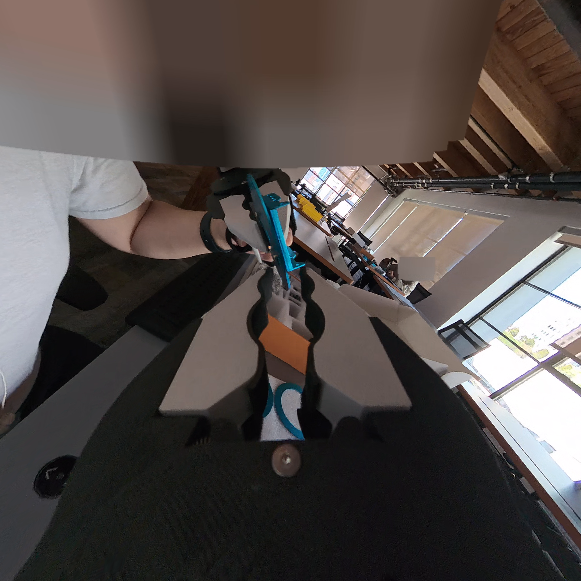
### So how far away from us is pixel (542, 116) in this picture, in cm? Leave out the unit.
288.5

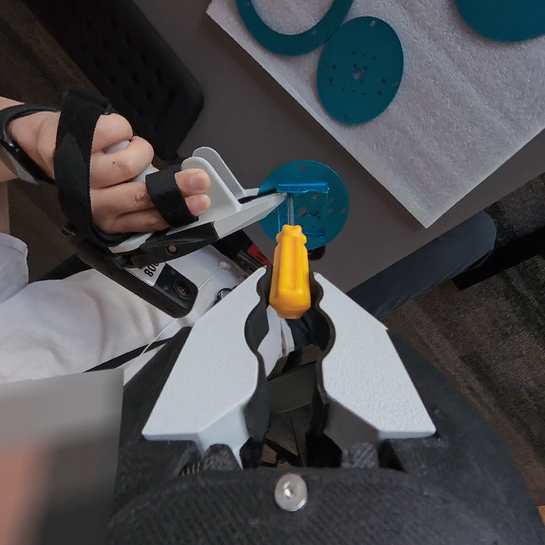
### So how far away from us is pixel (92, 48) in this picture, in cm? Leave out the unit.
35.4

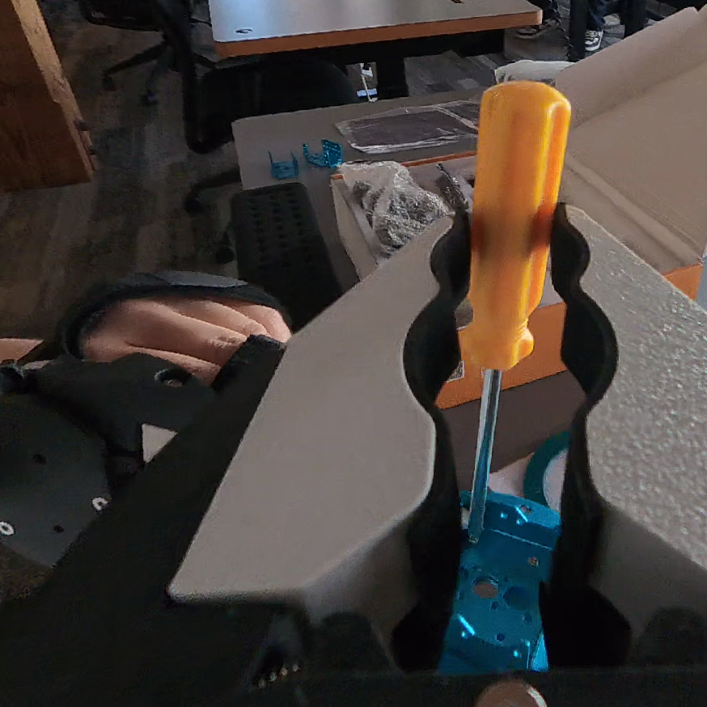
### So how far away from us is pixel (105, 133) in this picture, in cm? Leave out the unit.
317.3

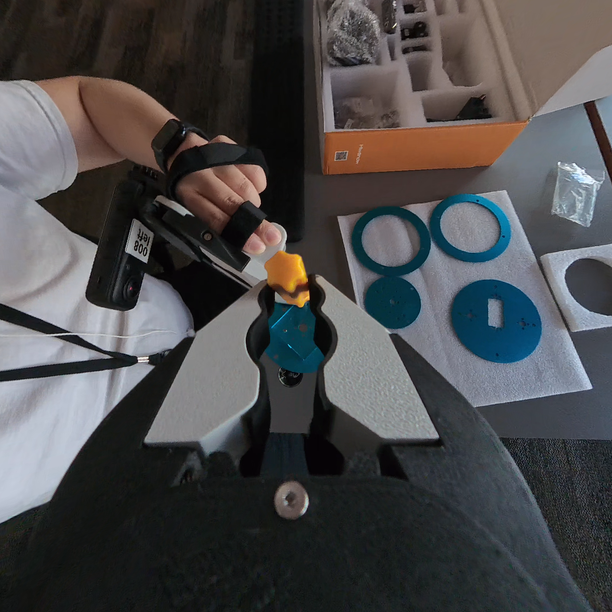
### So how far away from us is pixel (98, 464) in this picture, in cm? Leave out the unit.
5.8

